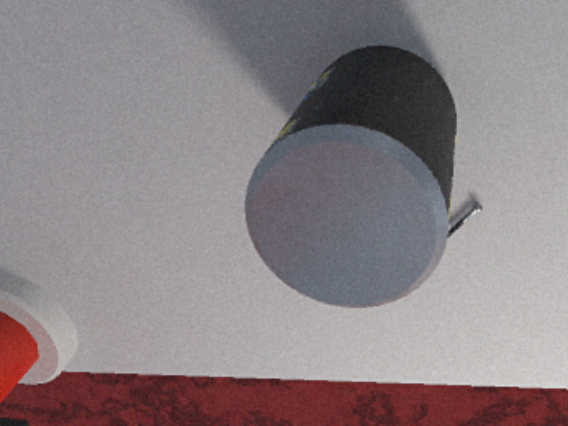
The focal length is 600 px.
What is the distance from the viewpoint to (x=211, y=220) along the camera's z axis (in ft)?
1.182

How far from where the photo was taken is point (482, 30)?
27.3 cm

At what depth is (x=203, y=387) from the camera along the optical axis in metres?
1.842

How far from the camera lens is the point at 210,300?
15.39 inches

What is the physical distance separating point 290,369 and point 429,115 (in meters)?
0.230

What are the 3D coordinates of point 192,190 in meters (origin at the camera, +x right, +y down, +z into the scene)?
(-0.051, -0.011, 0.354)

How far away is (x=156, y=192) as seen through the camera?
0.361 m

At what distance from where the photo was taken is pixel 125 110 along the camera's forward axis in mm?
341

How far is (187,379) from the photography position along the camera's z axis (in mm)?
1842

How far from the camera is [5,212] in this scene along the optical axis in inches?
15.69

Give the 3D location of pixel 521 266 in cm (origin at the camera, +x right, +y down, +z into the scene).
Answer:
(13.2, 3.0, 32.0)
